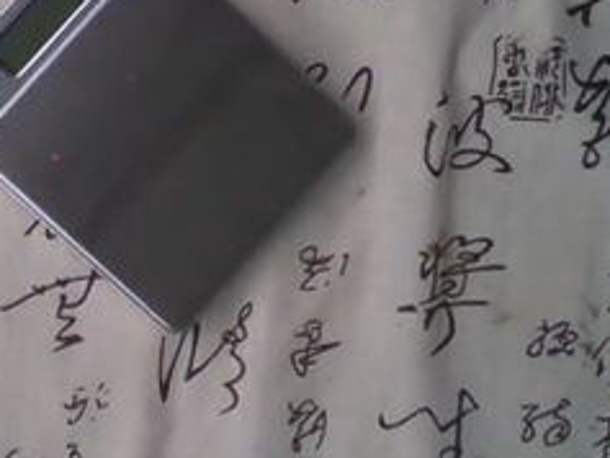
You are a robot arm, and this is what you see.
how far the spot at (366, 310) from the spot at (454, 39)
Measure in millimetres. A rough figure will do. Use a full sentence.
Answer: The spot at (366, 310) and the spot at (454, 39) sit about 106 millimetres from each other.
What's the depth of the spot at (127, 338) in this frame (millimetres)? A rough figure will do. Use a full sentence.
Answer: The spot at (127, 338) appears at a camera distance of 421 millimetres.
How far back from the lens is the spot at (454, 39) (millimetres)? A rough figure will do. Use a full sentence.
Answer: Looking through the camera, the spot at (454, 39) is about 446 millimetres away.
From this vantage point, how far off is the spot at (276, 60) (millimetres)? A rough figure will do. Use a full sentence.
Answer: The spot at (276, 60) is at a depth of 418 millimetres.
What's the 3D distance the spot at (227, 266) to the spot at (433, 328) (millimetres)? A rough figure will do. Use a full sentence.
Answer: Measured in 3D, the distance from the spot at (227, 266) to the spot at (433, 328) is 83 millimetres.
